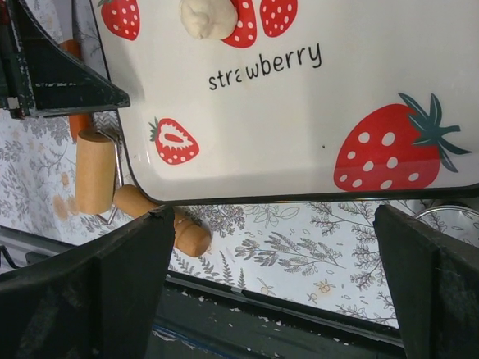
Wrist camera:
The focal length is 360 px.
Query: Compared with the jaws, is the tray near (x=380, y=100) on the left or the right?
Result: I'm going with right.
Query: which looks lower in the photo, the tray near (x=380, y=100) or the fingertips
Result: The fingertips are lower in the photo.
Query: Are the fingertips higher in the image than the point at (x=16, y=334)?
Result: Yes.
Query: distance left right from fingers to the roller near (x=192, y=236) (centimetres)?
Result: About 7.9 centimetres left, I think.
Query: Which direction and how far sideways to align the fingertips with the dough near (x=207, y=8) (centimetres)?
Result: Probably 5.0 centimetres left.
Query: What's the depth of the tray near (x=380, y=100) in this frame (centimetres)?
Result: That's 23.4 centimetres.
